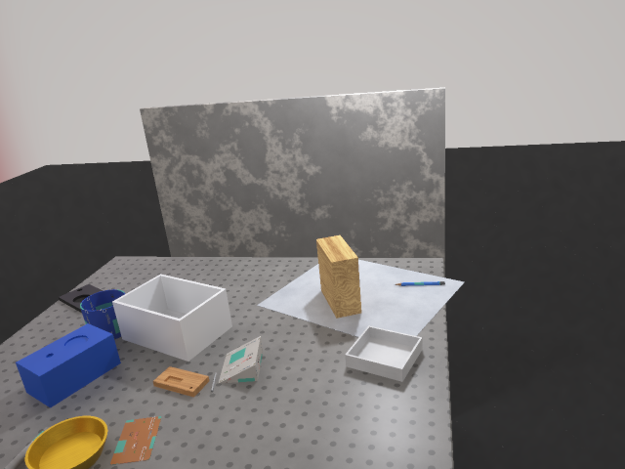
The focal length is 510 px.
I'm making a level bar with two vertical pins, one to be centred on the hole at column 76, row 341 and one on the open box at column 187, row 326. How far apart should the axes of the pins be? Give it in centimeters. 17 cm
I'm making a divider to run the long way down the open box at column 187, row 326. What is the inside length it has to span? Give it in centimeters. 17 cm
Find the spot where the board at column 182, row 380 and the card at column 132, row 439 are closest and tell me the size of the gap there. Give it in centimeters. 5 cm
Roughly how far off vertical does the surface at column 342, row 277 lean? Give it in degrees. 0°
